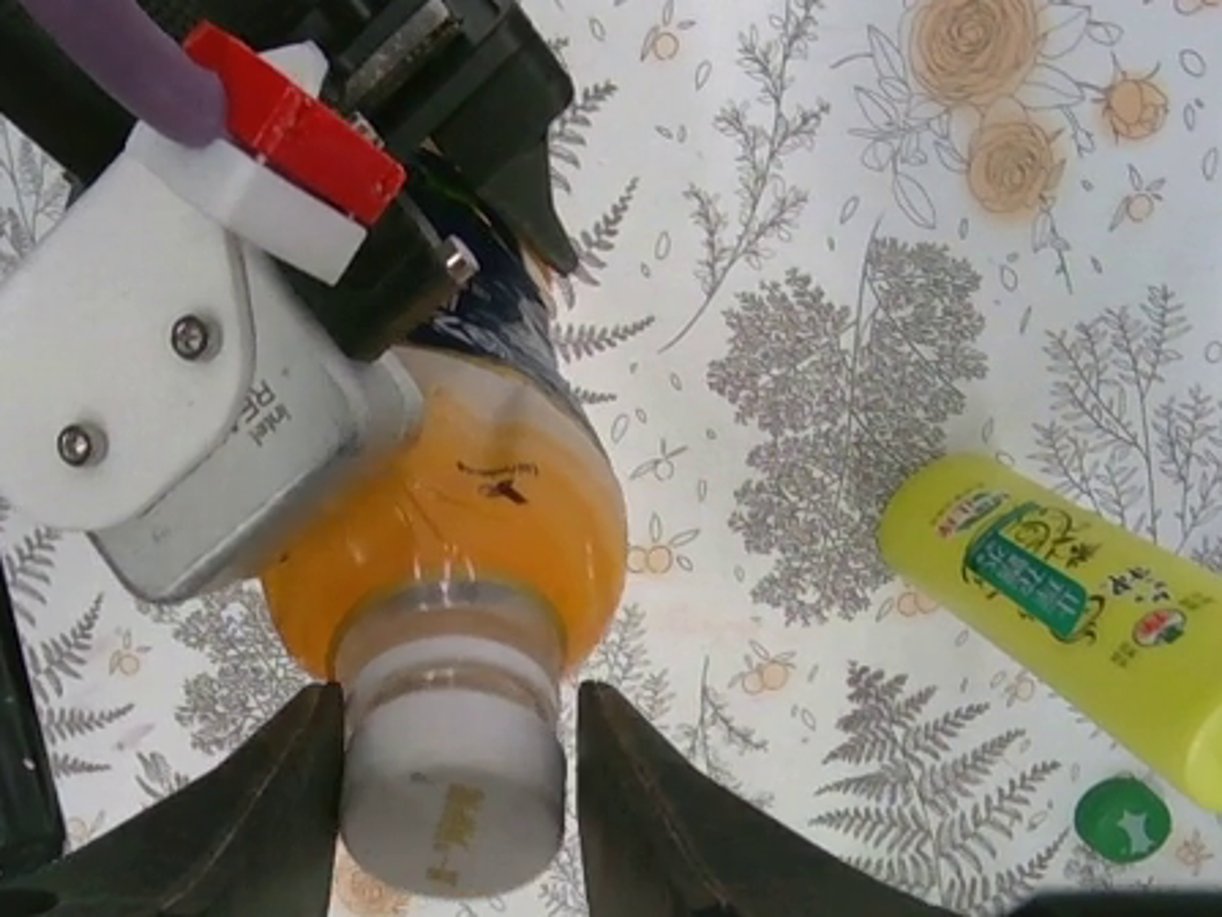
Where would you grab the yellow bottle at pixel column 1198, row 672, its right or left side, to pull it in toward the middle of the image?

Left.

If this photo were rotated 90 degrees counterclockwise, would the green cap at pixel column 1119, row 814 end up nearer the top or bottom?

Top.

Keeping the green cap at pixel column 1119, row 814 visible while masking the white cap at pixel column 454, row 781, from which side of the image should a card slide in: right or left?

Left.

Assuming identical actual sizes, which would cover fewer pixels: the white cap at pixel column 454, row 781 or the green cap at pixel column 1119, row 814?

The green cap.

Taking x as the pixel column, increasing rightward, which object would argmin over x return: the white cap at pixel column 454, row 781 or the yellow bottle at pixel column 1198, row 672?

The white cap.

